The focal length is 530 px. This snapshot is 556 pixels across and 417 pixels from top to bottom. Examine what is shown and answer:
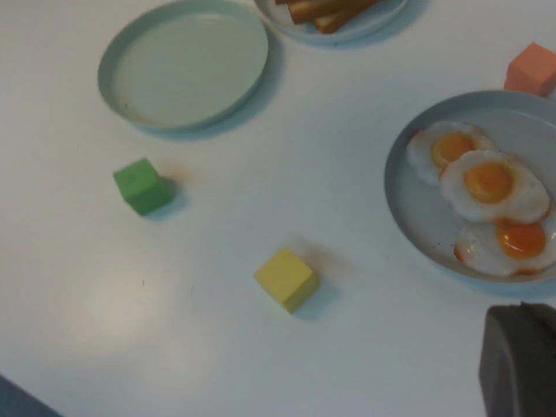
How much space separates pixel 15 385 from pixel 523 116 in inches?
19.60

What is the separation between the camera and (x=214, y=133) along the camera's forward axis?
21.32 inches

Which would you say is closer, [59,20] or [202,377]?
[202,377]

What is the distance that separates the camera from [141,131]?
22.18 inches

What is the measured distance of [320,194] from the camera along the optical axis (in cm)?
48.0

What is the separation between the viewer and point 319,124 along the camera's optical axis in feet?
1.699

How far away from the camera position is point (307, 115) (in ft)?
1.729

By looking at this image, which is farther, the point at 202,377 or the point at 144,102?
the point at 144,102

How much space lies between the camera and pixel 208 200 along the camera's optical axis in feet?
1.648

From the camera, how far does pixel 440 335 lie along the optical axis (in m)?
0.399

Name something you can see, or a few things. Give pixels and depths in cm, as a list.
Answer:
- green cube (142, 186): 48.4 cm
- yellow cube (285, 279): 40.9 cm

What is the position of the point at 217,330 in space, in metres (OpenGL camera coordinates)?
(-0.050, -0.101, -0.440)

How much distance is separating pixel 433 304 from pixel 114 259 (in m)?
0.286

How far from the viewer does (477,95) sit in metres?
0.471

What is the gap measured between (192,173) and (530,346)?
0.455 meters

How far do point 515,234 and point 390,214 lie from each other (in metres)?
0.099

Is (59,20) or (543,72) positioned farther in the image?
(59,20)

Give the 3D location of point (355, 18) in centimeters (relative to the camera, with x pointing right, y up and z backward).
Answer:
(8.5, 20.6, -57.4)
